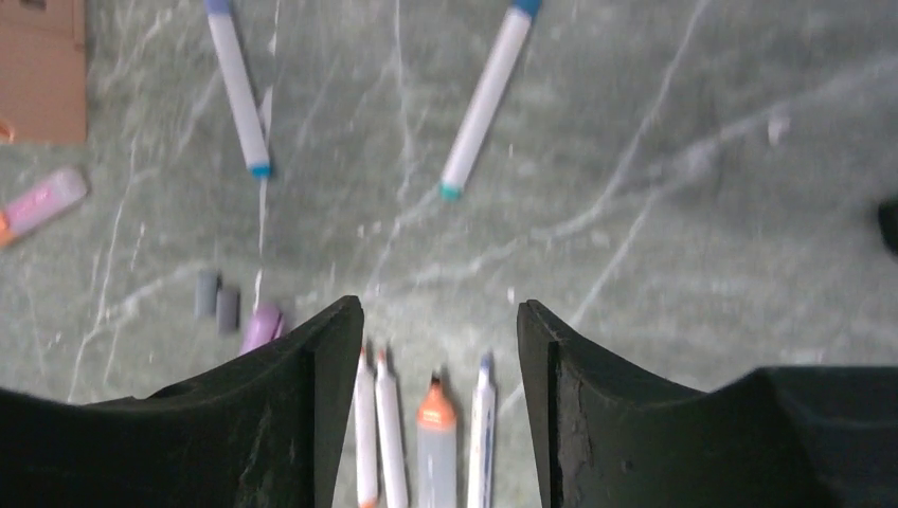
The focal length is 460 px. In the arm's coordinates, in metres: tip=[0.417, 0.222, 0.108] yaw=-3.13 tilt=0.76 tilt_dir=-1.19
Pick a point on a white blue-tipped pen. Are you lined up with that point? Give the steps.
White blue-tipped pen: at (245, 111)
Going straight down, the gripper lands at: (507, 257)
Gap right in the image ≈ -0.155 m
Gap up in the image ≈ 0.079 m
Image right, in the arm's axes = (cos(yaw), sin(yaw)) = (cos(-3.13), sin(-3.13)) = (-1.000, -0.012)
Image up, in the arm's axes = (-sin(yaw), cos(yaw)) = (0.012, -1.000)
Move = gap right × image right + gap up × image up = -0.155 × (-1.000, -0.012) + 0.079 × (0.012, -1.000) = (0.156, -0.077) m
Target = tip + move = (0.417, 0.222) + (0.156, -0.077) = (0.573, 0.145) m
Distance to move = √(0.156² + (-0.077)²) = 0.174 m
Lined up (within 0.02 m)? 0.174 ≥ 0.02, so no
